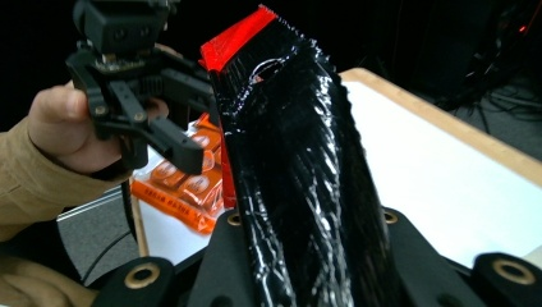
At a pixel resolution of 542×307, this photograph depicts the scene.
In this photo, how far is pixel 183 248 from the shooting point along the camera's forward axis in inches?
14.13

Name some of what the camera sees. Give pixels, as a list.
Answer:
- black crinkly film (301,173)

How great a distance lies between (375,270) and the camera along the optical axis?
55 mm

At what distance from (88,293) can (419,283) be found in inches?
16.27

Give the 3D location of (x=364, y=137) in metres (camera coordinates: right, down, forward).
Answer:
(0.166, -0.028, 0.490)

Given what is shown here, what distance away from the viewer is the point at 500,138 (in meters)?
1.402

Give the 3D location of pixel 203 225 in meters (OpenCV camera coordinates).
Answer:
(-0.090, 0.098, 0.375)

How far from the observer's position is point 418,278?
62mm

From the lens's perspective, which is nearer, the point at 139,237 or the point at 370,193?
the point at 370,193

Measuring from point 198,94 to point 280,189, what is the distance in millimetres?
170

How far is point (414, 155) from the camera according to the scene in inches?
17.59

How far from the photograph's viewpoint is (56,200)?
301 mm

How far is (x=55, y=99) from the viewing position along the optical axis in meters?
0.201

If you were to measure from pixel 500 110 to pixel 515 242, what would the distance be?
64.47 inches

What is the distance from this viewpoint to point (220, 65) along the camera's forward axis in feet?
0.343

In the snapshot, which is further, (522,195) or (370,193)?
(522,195)

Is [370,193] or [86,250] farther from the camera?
[86,250]

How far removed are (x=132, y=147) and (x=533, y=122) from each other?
6.436ft
